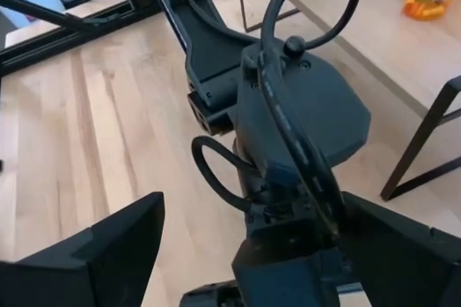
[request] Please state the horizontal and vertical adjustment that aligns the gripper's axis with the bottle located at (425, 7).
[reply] 18.6 cm right; 9.2 cm up
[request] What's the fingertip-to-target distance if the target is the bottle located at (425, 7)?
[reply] About 29.4 cm
